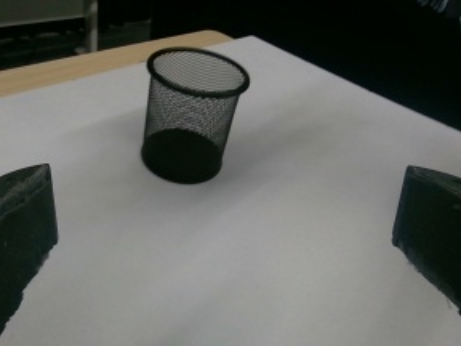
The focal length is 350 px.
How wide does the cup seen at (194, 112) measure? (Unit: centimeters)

The cup seen at (194, 112): about 8 centimeters.

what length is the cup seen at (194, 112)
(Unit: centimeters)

Around 13 centimeters long.

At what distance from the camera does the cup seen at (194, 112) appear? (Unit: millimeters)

That's 288 millimeters.

